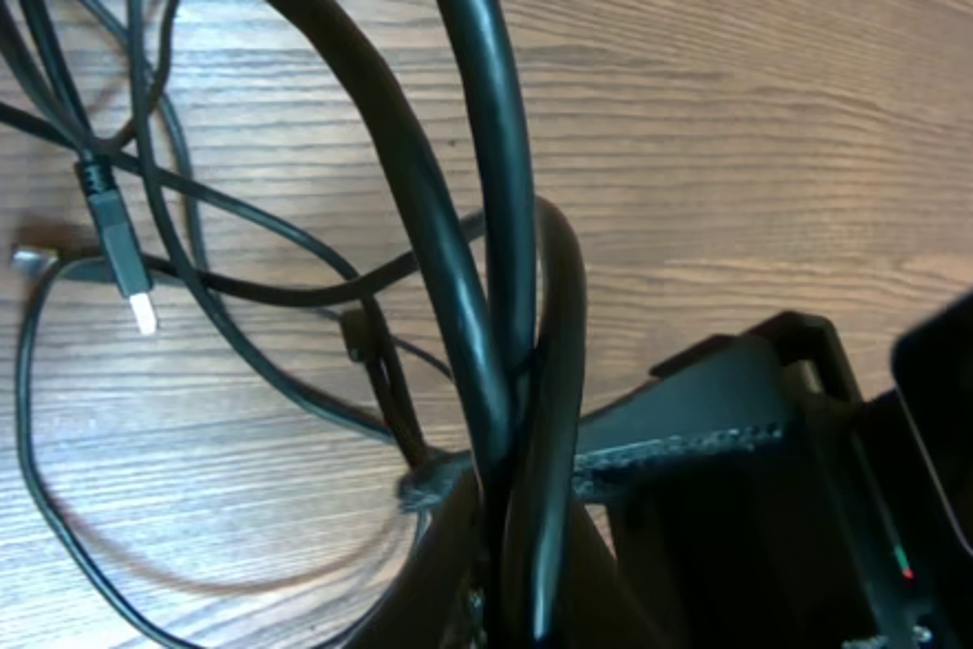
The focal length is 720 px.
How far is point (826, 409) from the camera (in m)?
0.152
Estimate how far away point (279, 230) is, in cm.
32.2
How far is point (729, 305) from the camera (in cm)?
49.5
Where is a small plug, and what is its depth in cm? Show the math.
Location: (93, 171)
Edges: (92, 161), (149, 335)
Size in the image = sqrt((149 - 92)**2 + (335 - 161)**2) = 183 px
True size ~ 7.5 cm
Depth = focal length * true size / size in the image = 720 * 7.5 / 183 = 29.5 cm
